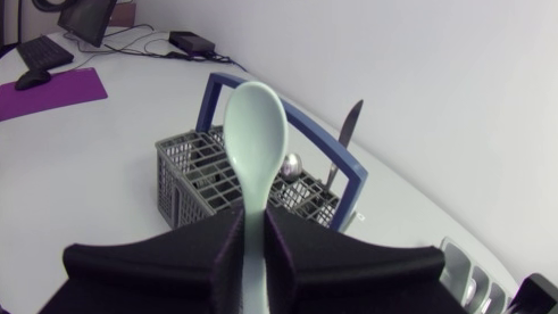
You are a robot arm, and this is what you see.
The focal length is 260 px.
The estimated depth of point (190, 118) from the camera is 58.5 centimetres.
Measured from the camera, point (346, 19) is 66.8 centimetres away.
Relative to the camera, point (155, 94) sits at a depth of 62.7 centimetres.
